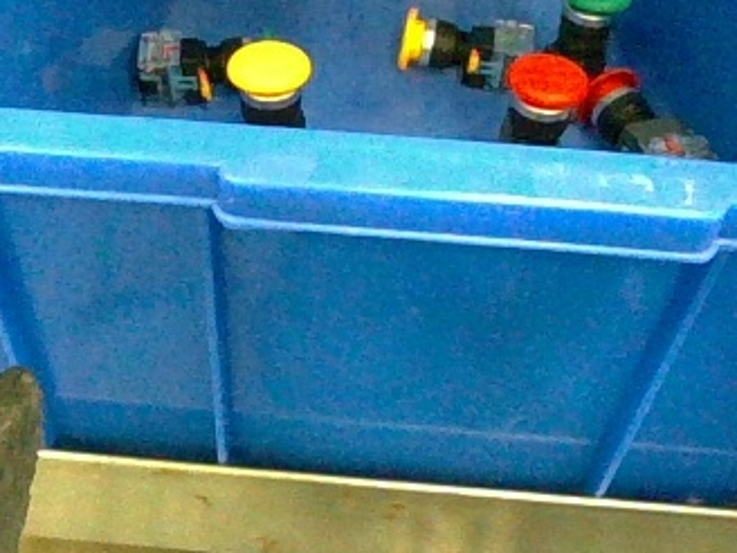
How much distance separates the camera from the spot at (165, 234)? A rough figure will do.
242 mm
How much distance separates the camera from the spot at (472, 446)? A rough figure will do.
314 mm
How much distance separates the camera from the spot at (475, 77)? A rough figure will do.
529 mm
